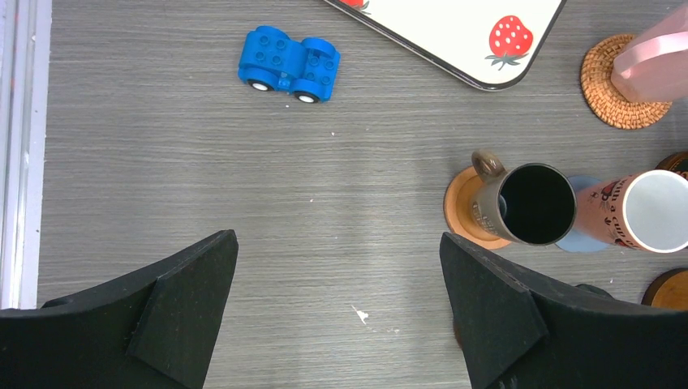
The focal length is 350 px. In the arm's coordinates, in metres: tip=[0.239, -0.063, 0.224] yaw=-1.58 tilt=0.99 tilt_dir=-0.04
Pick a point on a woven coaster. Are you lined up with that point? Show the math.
Woven coaster: at (626, 115)
Spot straight below the gripper: (328, 237)
Offset right in the image ≈ 0.325 m
Offset up in the image ≈ 0.132 m
Image right, in the arm's axes = (cos(yaw), sin(yaw)) = (cos(-1.58), sin(-1.58)) = (-0.009, -1.000)
Image up, in the arm's axes = (-sin(yaw), cos(yaw)) = (1.000, -0.009)
Move = offset right × image right + offset up × image up = 0.325 × (-0.009, -1.000) + 0.132 × (1.000, -0.009) = (0.129, -0.326) m
New position = tip + move = (0.239, -0.063) + (0.129, -0.326) = (0.368, -0.389) m
Length of the move = √(0.129² + (-0.326)²) = 0.351 m
Lined up (within 0.02 m)? 0.351 ≥ 0.02, so no
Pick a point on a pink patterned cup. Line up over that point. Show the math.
Pink patterned cup: at (631, 215)
Spot straight below the gripper: (328, 237)
Offset right in the image ≈ 0.259 m
Offset up in the image ≈ 0.019 m
Image right, in the arm's axes = (cos(yaw), sin(yaw)) = (cos(-1.58), sin(-1.58)) = (-0.009, -1.000)
Image up, in the arm's axes = (-sin(yaw), cos(yaw)) = (1.000, -0.009)
Move = offset right × image right + offset up × image up = 0.259 × (-0.009, -1.000) + 0.019 × (1.000, -0.009) = (0.017, -0.259) m
New position = tip + move = (0.239, -0.063) + (0.017, -0.259) = (0.256, -0.322) m
Length of the move = √(0.017² + (-0.259)²) = 0.260 m
Lined up before moving (within 0.02 m)? 0.260 ≥ 0.02, so no
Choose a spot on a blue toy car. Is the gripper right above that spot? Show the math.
Blue toy car: at (290, 66)
Spot straight below the gripper: (328, 237)
Offset right in the image ≈ -0.037 m
Offset up in the image ≈ 0.162 m
Image right, in the arm's axes = (cos(yaw), sin(yaw)) = (cos(-1.58), sin(-1.58)) = (-0.009, -1.000)
Image up, in the arm's axes = (-sin(yaw), cos(yaw)) = (1.000, -0.009)
Move = offset right × image right + offset up × image up = -0.037 × (-0.009, -1.000) + 0.162 × (1.000, -0.009) = (0.162, 0.036) m
New position = tip + move = (0.239, -0.063) + (0.162, 0.036) = (0.401, -0.027) m
Length of the move = √(0.162² + 0.036²) = 0.166 m
Lined up (within 0.02 m)? 0.166 ≥ 0.02, so no
